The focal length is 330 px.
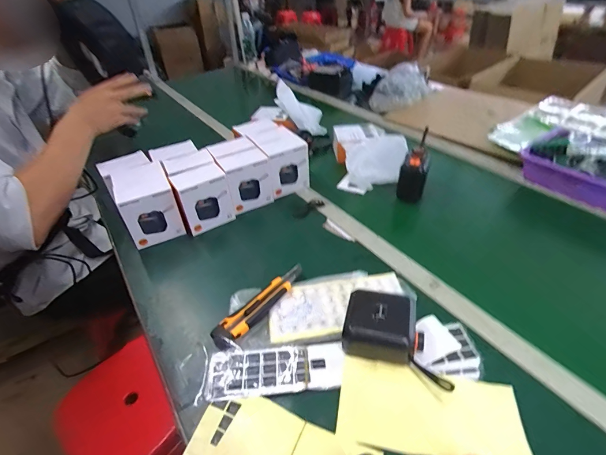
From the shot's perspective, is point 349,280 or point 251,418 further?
point 349,280

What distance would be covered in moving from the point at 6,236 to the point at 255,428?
20.54 inches

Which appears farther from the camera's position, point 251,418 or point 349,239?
point 349,239

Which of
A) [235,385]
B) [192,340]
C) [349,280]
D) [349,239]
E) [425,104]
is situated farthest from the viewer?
[425,104]

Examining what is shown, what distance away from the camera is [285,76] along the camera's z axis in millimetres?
1543

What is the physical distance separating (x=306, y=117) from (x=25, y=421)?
4.965ft

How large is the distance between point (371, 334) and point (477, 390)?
0.146 metres

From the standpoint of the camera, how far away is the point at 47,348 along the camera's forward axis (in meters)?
1.273

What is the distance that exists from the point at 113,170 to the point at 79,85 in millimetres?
443

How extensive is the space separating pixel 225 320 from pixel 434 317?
0.311 metres

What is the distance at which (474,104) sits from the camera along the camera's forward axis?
3.869 feet

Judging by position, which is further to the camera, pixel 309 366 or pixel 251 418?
pixel 309 366

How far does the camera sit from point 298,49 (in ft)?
5.755

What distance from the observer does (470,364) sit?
0.440 m

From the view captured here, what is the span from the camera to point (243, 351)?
0.467 metres

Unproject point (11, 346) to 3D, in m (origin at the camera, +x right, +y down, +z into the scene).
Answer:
(-1.077, 0.439, 1.234)

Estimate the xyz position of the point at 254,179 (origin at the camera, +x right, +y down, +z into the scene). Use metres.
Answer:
(-0.105, -0.104, 0.728)

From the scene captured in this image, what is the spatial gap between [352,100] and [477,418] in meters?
1.287

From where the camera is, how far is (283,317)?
0.511 m

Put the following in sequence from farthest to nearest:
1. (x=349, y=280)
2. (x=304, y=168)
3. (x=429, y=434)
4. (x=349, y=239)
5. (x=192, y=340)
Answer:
(x=304, y=168) → (x=349, y=239) → (x=349, y=280) → (x=192, y=340) → (x=429, y=434)

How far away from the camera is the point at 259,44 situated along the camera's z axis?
2.080 metres

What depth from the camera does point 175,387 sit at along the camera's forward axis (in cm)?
44.3

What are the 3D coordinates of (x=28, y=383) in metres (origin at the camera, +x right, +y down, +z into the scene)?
(-1.041, 0.590, 1.265)
